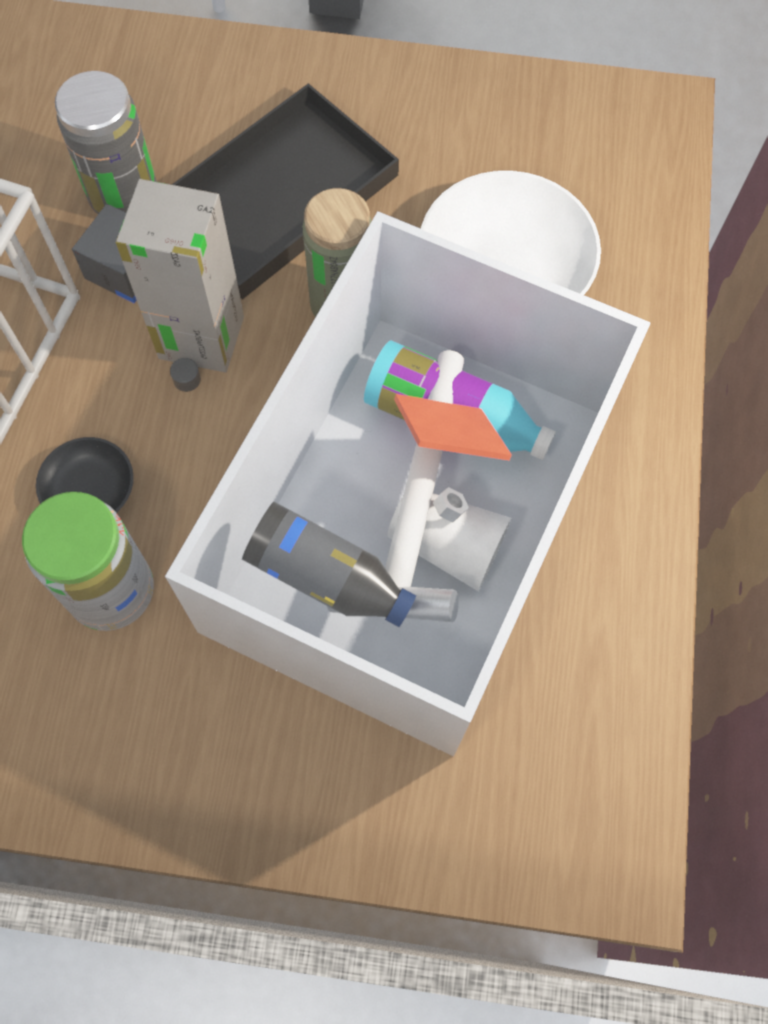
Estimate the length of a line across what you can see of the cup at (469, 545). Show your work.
Physical size ≈ 6.7 cm
Endpoints: (424, 532), (496, 554)
Size in the image = √((496 - 424)² + (554 - 532)²) = 75 px
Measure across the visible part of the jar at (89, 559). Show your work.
Physical size ≈ 7.9 cm
Endpoints: (53, 594), (124, 526)
Size in the image = √((124 - 53)² + (594 - 526)²) = 98 px
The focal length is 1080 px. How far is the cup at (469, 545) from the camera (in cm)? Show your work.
Depth = focal length × physical size / size in the image = 1080 × 6.7 / 75 = 96.5 cm
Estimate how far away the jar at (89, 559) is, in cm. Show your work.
Depth = focal length × physical size / size in the image = 1080 × 7.9 / 98 = 87.1 cm
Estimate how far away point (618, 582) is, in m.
1.023
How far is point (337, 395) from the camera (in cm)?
108.3
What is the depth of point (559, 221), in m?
1.139
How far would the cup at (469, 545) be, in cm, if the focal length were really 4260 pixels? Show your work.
Depth = focal length × physical size / size in the image = 4260 × 6.7 / 75 = 380.6 cm
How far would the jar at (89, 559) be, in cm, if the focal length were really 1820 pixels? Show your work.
Depth = focal length × physical size / size in the image = 1820 × 7.9 / 98 = 146.7 cm
